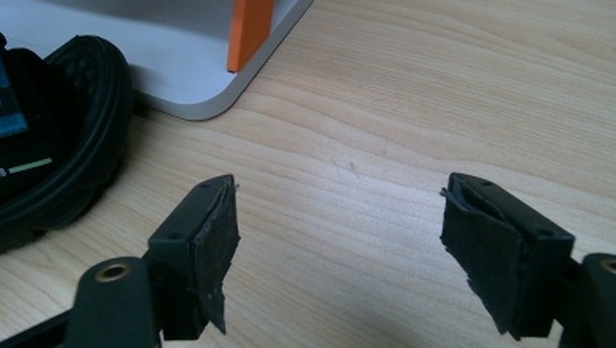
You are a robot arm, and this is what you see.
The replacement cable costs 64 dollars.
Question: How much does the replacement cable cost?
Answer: The replacement cable costs 64 dollars.

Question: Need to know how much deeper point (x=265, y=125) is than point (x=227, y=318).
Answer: 5.0 cm.

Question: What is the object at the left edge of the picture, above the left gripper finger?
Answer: It is a black, rounded object with a raised curved rim and a small blue patch on it.

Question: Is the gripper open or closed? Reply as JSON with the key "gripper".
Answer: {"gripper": "open"}

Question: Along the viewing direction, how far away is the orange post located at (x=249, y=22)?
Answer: 18.2 cm.

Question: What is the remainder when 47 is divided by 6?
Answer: The remainder is 5.

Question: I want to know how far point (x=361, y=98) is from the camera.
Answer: 19.1 cm.

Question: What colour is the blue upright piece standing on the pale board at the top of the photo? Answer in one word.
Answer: Orange

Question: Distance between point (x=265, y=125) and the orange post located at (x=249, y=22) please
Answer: 5.5 cm.

